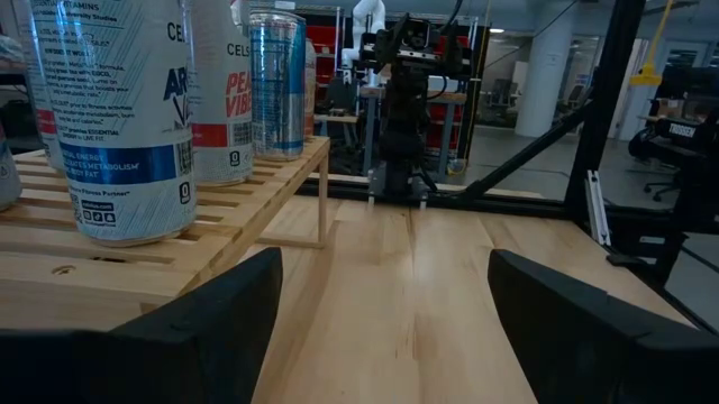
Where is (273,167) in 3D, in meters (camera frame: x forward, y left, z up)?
(0.337, 0.082, 0.035)

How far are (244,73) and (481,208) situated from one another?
2.002 ft

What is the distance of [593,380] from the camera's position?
6.8 centimetres

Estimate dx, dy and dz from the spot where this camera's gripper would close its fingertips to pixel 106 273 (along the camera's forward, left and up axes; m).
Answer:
(0.047, 0.122, -0.011)

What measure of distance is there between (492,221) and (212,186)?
57.7 centimetres

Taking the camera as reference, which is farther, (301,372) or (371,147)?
(371,147)

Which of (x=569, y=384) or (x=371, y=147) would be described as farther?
(x=371, y=147)

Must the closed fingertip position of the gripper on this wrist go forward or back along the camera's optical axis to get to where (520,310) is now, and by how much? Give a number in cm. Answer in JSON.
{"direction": "back", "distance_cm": 1.9}

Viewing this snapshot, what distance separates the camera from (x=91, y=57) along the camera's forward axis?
0.148 meters

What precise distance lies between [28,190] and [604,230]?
2.609 feet

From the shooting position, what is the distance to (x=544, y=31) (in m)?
4.748

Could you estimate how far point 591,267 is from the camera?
0.557 meters

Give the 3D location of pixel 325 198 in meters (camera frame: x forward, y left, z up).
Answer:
(0.543, 0.055, 0.011)

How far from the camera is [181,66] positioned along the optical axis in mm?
173

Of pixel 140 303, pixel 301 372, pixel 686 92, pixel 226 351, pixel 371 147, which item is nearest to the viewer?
pixel 226 351

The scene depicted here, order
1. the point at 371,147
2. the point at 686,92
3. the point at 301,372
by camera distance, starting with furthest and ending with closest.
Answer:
the point at 686,92
the point at 371,147
the point at 301,372

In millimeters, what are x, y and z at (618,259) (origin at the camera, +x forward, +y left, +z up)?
(575, -409, -87)

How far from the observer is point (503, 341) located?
383 millimetres

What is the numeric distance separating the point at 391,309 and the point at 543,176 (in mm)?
4507

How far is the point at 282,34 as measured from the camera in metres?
0.327

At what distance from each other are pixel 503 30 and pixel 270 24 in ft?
17.908

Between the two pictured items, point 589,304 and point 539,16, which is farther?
point 539,16

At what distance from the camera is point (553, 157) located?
515.7 cm

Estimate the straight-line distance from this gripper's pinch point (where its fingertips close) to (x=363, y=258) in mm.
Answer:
431

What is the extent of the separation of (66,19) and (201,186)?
0.467 ft

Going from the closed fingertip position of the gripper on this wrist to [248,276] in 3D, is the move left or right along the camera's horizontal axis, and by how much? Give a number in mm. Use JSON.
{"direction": "left", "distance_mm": 36}

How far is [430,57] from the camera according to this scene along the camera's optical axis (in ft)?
1.868
